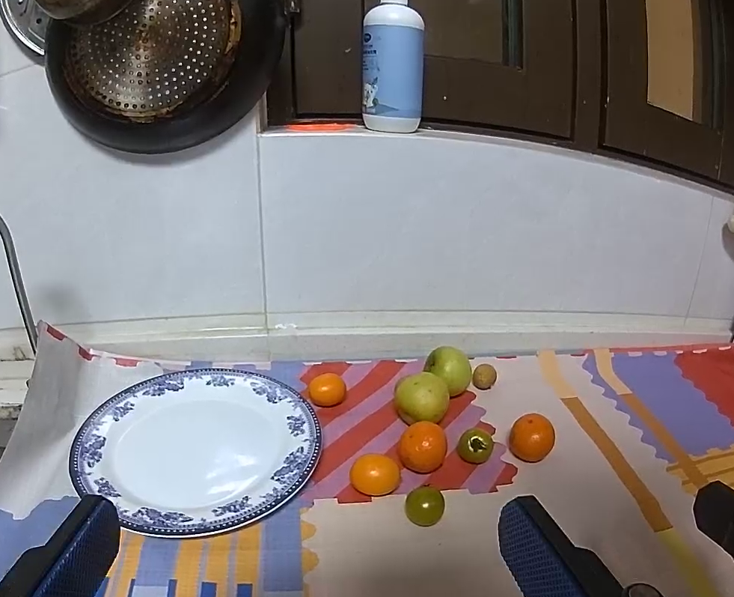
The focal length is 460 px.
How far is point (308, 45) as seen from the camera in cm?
44.2

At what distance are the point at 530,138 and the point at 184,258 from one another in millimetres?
416

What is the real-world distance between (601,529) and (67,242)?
0.567 m

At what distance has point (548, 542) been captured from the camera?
0.082 metres

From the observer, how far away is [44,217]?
39.3 centimetres

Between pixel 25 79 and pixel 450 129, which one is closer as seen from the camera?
pixel 25 79

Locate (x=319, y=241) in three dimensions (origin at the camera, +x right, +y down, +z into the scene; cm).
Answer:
(-4.6, -5.7, 45.7)

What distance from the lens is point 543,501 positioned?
324 millimetres

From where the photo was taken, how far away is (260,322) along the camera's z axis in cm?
48.1

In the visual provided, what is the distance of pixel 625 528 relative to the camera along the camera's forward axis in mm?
293

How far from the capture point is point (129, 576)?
230 mm

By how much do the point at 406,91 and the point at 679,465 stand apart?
45.1 cm

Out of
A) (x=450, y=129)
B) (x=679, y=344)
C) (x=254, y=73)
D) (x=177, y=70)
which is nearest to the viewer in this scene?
(x=177, y=70)

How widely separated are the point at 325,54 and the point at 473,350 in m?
0.365

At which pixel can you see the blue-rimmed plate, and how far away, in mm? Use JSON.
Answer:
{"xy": [195, 452], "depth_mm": 354}

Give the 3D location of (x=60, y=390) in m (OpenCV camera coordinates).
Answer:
(-0.294, 0.081, 0.366)

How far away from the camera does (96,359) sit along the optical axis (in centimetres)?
42.3

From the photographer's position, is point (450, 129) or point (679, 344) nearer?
point (450, 129)
